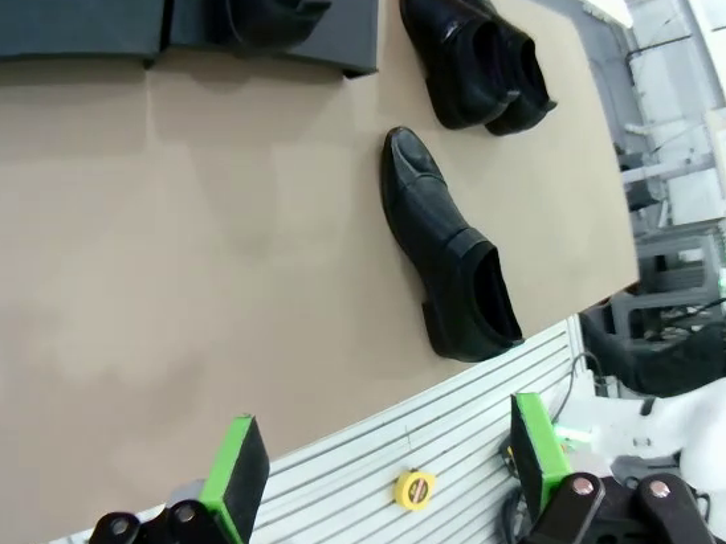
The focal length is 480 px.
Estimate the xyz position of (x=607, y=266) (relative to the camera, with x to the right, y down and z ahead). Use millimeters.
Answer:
(464, -12, 835)

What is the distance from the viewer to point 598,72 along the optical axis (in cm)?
298.1

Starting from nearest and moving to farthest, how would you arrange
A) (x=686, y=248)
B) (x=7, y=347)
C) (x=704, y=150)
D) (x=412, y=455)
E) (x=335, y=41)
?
(x=7, y=347)
(x=335, y=41)
(x=412, y=455)
(x=686, y=248)
(x=704, y=150)

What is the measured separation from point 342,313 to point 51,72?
1.196 feet

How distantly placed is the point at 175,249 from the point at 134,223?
4.3 cm

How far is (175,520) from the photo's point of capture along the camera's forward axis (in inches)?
3.76

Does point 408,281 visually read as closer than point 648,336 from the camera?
Yes

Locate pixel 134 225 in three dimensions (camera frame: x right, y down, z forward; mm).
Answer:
(-191, -39, 371)

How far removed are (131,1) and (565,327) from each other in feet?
3.146

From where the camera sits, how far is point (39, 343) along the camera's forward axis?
1.029ft

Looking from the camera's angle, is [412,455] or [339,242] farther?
[412,455]

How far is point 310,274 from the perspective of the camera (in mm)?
468

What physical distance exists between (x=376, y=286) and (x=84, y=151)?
32.0 cm

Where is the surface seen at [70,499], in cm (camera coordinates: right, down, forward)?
(-23.8, 18.1, 30.7)

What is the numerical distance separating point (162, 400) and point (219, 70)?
309 millimetres

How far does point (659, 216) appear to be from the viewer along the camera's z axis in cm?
325.9

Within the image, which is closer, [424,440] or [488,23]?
[488,23]

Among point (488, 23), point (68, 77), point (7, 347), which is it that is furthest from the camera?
point (488, 23)

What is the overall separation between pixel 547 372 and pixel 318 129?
2.265ft

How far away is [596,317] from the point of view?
2.641 m

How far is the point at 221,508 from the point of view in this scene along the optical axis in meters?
0.104

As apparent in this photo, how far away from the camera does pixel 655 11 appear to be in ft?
10.048

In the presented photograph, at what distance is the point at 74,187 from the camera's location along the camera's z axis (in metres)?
0.342
